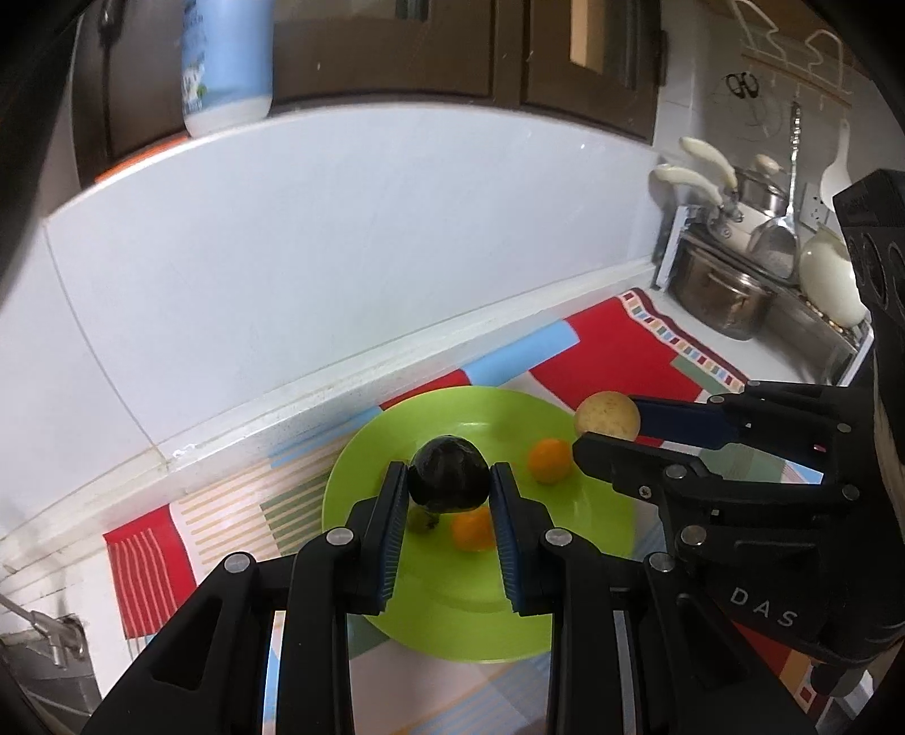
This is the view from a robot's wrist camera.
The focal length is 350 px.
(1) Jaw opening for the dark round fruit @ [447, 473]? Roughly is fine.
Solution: 3 centimeters
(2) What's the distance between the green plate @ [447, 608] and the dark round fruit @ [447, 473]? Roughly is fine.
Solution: Approximately 13 centimeters.
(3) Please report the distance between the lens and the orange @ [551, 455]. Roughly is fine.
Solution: Maybe 24 centimeters.
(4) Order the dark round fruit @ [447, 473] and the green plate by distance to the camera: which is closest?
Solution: The dark round fruit is nearer the lens.
